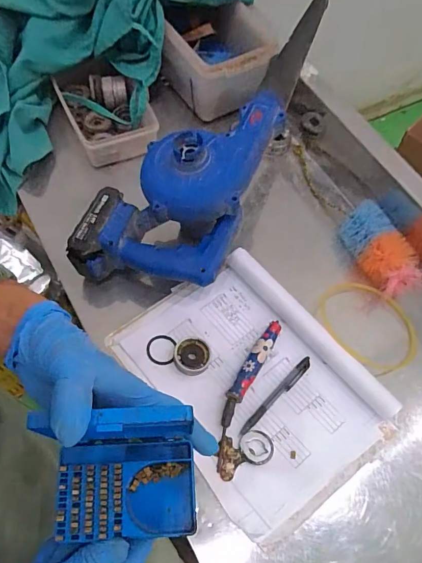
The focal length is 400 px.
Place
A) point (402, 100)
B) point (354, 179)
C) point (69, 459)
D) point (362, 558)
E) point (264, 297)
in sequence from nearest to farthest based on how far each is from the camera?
point (69, 459)
point (362, 558)
point (264, 297)
point (354, 179)
point (402, 100)

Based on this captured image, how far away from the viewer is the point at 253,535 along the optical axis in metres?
0.402

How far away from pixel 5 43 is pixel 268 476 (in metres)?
0.775

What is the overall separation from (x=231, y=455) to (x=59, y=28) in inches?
27.83

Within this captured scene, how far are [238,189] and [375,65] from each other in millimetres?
840

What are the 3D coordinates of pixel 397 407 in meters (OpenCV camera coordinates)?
(0.228, 0.161, 0.477)

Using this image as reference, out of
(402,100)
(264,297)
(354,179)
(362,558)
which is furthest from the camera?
(402,100)

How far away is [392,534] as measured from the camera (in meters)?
0.421

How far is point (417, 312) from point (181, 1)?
2.031 feet

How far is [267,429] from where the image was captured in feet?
1.547

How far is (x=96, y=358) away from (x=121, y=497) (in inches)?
4.19

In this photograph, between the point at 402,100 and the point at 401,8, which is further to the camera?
the point at 402,100

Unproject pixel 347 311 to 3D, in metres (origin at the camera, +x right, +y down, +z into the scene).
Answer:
(0.212, 0.058, 0.633)

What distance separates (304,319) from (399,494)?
0.806ft

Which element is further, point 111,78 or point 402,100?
point 402,100

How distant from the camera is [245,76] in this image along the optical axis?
70.9cm

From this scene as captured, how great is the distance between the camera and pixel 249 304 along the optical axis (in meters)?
0.566

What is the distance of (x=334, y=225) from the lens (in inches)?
26.30

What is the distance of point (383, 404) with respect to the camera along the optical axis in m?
0.485

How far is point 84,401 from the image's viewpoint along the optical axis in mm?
228

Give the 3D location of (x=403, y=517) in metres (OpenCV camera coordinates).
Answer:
(0.228, 0.284, 0.433)

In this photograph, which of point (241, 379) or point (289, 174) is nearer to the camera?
point (241, 379)

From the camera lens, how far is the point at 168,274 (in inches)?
20.77
